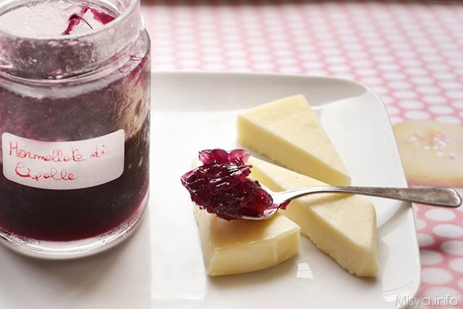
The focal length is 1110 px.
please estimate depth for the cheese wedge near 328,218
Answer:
555 millimetres
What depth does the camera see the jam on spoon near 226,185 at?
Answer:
547 millimetres
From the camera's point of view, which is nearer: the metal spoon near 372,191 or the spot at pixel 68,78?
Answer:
The spot at pixel 68,78
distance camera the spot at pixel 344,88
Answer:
673 millimetres
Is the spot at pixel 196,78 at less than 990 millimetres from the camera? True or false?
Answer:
True
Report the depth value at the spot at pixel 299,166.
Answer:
610 millimetres
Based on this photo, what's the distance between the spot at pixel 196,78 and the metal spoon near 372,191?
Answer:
154 millimetres
